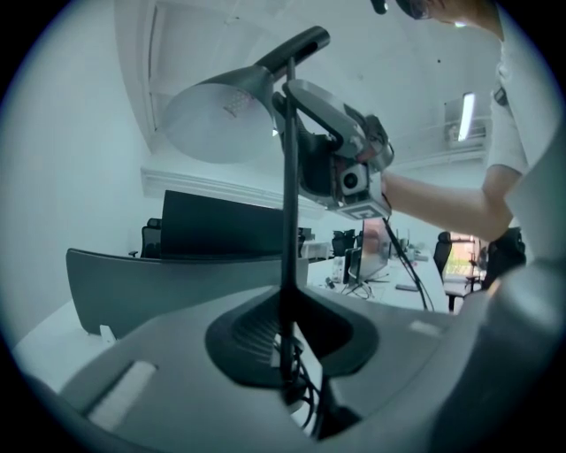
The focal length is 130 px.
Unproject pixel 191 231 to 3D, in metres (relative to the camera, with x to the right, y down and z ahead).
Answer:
(-0.346, 0.031, 0.436)

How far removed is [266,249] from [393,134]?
3.569m

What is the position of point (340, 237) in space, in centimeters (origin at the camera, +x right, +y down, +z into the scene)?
(110.3, 28.6, 249.1)

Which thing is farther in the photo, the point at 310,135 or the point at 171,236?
the point at 171,236

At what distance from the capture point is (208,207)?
0.468 metres

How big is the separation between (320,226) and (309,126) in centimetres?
353.5

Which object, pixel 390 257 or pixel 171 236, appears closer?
pixel 171 236

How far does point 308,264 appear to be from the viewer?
0.544 m

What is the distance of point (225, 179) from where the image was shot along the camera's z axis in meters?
2.962

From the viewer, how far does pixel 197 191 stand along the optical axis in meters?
2.757

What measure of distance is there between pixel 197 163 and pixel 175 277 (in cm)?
323.9

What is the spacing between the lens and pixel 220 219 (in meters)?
0.504

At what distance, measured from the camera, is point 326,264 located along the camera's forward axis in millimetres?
1449

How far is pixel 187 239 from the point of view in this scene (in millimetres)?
430

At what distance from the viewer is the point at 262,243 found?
0.638m

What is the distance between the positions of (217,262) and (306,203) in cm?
430.7
